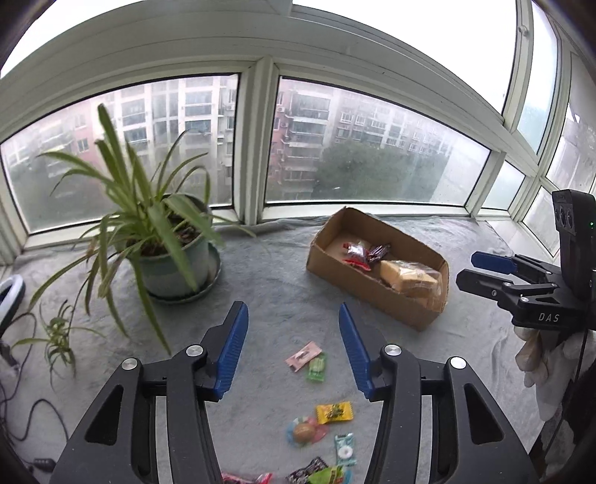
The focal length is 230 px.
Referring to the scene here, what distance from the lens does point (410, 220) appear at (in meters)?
0.615

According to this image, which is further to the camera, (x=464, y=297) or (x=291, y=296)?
(x=464, y=297)

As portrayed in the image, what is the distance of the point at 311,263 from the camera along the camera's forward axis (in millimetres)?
396

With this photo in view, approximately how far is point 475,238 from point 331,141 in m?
0.631

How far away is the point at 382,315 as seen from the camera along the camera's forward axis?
0.360 m

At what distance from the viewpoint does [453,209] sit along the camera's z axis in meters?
0.713

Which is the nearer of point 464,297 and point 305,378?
point 305,378

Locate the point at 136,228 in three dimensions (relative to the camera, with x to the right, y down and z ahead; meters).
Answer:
(-0.191, -0.024, 0.232)

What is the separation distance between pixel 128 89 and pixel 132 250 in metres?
0.299

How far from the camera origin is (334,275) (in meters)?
0.379

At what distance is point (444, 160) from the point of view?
22.13 inches

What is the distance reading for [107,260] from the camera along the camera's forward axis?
17.1cm

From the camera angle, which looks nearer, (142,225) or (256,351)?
(142,225)

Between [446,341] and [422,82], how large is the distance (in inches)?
19.73

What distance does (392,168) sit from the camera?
1.773 feet

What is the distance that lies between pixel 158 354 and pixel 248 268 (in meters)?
0.212

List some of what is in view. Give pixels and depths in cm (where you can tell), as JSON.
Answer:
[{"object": "red wrapper", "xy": [356, 252], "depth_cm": 40.4}, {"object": "teal mint", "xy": [345, 449]}, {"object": "yellow packet", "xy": [334, 412], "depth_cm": 22.9}, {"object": "green candy", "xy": [317, 367], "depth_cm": 27.9}, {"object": "potted spider plant", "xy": [175, 252]}, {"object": "cardboard box", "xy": [373, 294], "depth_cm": 35.3}]

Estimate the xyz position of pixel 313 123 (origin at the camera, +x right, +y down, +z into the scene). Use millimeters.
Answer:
(40, -247, 408)
